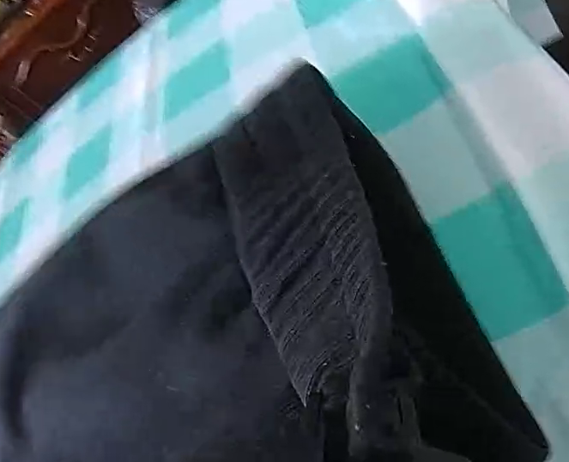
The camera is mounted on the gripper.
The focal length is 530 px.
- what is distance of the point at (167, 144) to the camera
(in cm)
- It's about 34.1 cm away.
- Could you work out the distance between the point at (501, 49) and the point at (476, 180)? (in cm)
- The distance is about 7.6 cm.
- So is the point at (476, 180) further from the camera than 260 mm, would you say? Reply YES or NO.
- NO.
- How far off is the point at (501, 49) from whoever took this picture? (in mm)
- Roughly 225 mm.
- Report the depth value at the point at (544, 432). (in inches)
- Approximately 5.6 in.
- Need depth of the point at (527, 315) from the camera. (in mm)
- Around 164 mm.
